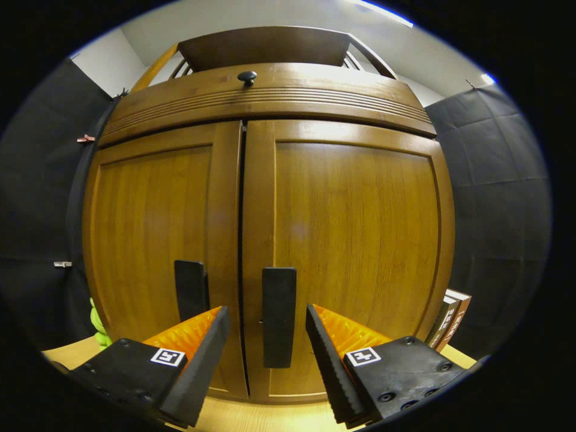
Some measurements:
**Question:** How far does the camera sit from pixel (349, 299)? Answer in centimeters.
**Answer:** Around 18.2 cm

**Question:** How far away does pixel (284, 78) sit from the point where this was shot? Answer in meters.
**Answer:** Around 0.212 m

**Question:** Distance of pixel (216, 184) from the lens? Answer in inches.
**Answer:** Around 7.5 in

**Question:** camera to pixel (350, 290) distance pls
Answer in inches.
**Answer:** Around 7.2 in

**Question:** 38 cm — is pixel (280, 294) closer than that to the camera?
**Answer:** Yes

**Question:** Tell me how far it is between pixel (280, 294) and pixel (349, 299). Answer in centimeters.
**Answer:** Around 8.3 cm

